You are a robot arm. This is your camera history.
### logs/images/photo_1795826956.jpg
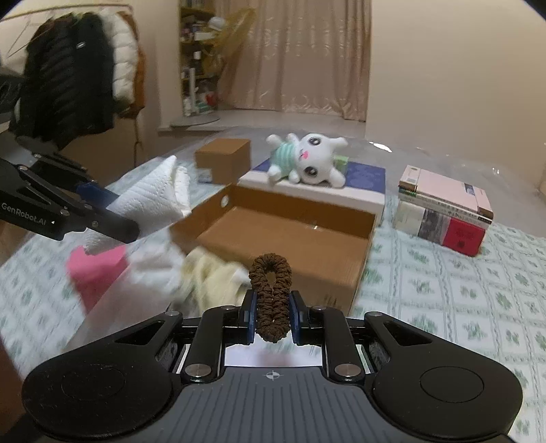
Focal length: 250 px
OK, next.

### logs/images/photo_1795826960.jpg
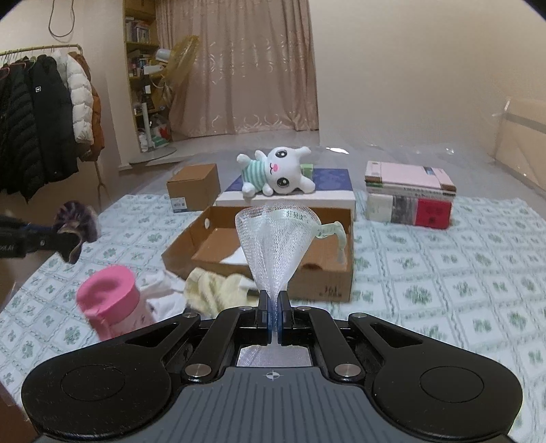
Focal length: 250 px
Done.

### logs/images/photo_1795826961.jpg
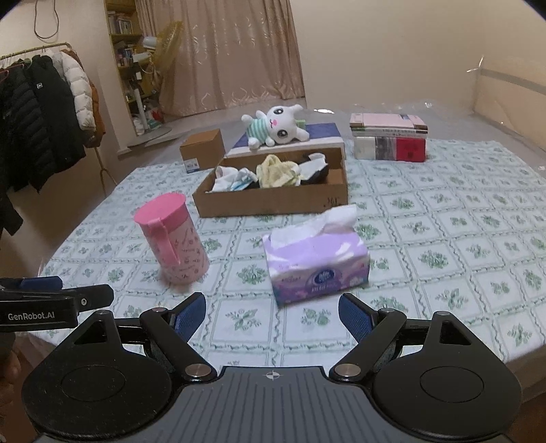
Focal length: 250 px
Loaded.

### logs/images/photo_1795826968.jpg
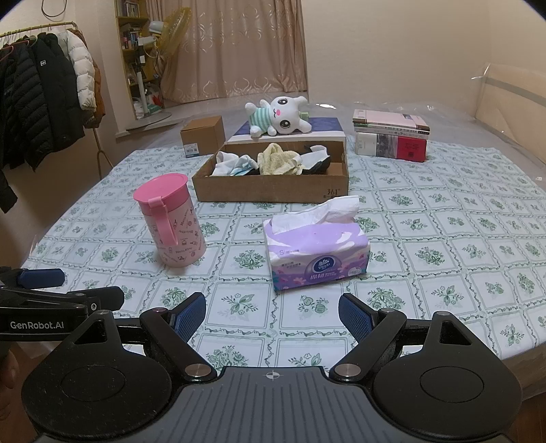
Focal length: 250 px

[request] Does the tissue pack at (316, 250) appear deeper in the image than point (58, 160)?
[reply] no
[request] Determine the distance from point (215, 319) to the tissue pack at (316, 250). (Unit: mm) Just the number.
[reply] 163
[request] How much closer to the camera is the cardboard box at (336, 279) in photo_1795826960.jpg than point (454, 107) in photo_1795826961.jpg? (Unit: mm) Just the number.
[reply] 865
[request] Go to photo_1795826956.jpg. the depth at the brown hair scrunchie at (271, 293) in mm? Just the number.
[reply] 123
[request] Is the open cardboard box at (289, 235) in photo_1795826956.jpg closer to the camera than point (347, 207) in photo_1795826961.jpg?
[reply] no
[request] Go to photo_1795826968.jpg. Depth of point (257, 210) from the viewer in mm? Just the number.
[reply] 523
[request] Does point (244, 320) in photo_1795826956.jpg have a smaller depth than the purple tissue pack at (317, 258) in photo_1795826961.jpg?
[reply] yes
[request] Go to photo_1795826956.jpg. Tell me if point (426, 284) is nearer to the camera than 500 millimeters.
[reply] yes
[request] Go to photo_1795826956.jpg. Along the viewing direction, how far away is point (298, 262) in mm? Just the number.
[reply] 454
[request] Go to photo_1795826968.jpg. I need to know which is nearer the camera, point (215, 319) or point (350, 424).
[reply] point (350, 424)
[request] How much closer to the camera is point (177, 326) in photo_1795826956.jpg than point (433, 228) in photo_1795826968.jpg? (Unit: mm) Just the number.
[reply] 334
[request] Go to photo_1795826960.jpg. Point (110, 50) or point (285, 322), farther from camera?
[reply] point (110, 50)
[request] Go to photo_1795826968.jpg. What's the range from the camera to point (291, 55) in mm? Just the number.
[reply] 1739
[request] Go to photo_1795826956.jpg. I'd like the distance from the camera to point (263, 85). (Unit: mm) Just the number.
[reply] 1978
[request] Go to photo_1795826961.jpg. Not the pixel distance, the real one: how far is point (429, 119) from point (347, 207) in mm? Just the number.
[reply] 1100
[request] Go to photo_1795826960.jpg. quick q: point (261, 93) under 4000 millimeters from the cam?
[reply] yes
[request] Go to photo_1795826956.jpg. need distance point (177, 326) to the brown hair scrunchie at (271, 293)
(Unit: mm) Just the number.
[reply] 53
